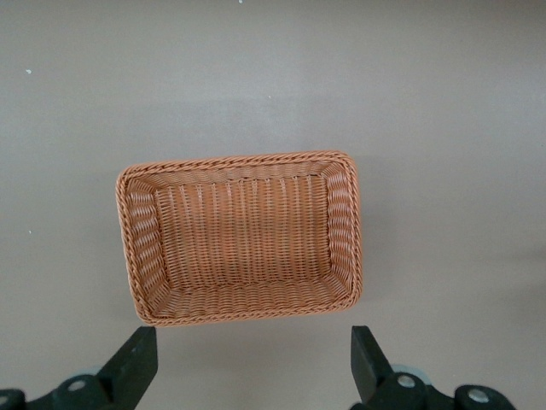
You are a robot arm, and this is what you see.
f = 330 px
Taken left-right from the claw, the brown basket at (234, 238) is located 6 cm to the left.
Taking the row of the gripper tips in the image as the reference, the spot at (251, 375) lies below it.
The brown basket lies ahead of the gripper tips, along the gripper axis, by 37 cm.
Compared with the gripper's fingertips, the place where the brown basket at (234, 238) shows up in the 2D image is higher.
